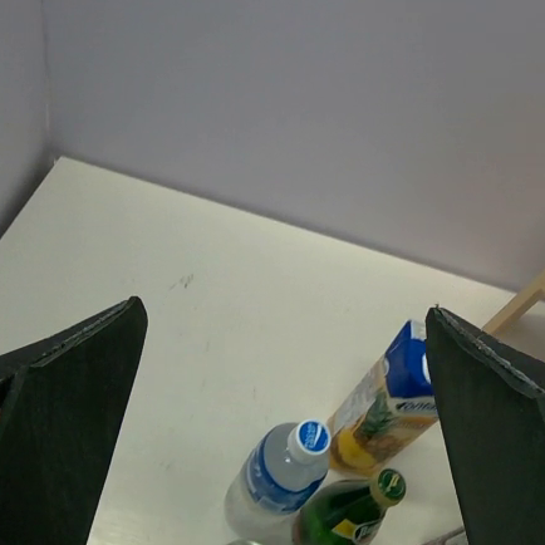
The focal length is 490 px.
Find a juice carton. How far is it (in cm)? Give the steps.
Pixel: (389, 407)
Edge pixels: (360, 382), (422, 431)
Apparent size = sqrt((422 - 360)**2 + (431 - 382)**2) = 79 px
True size ~ 8.0 cm
Depth = focal length * true size / apparent size = 490 * 8.0 / 79 = 49.6 cm
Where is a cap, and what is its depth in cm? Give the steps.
Pixel: (387, 485)
Edge pixels: (372, 495), (403, 479)
Apparent size = sqrt((403 - 372)**2 + (495 - 479)**2) = 35 px
True size ~ 2.9 cm
Depth = focal length * true size / apparent size = 490 * 2.9 / 35 = 40.6 cm
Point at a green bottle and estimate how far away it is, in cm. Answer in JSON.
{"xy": [339, 520], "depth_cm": 44.2}
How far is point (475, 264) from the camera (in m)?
0.882
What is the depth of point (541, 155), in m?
0.713
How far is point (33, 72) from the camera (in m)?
0.647
